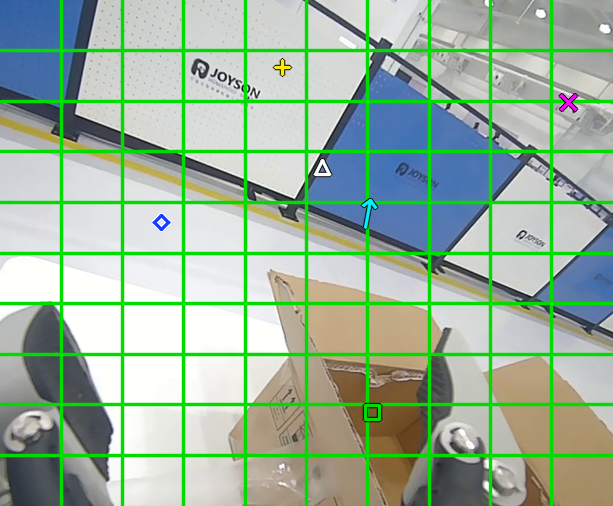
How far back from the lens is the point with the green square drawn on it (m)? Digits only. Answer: 0.52
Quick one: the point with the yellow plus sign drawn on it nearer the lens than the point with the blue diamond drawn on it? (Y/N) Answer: N
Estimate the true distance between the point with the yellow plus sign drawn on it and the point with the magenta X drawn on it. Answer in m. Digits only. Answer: 4.63
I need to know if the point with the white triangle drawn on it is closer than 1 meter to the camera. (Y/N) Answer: N
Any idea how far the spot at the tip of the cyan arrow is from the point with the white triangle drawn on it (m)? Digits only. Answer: 0.45
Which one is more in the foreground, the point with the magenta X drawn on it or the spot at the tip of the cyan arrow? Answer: spot at the tip of the cyan arrow
